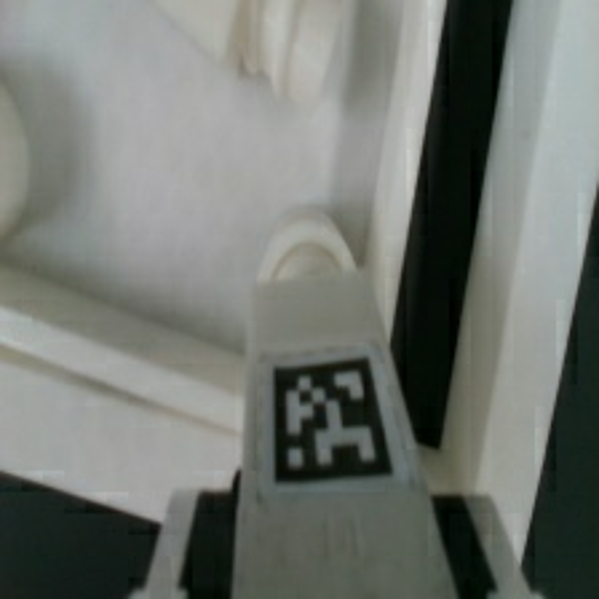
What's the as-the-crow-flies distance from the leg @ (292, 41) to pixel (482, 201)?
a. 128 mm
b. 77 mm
b
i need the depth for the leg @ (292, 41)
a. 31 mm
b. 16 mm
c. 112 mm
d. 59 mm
c
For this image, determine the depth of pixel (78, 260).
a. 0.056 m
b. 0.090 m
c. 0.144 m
c
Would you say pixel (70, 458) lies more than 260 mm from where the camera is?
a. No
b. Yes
a
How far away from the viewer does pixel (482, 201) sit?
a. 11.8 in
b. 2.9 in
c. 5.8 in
c
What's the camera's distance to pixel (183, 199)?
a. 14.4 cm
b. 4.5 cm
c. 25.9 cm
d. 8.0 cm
a
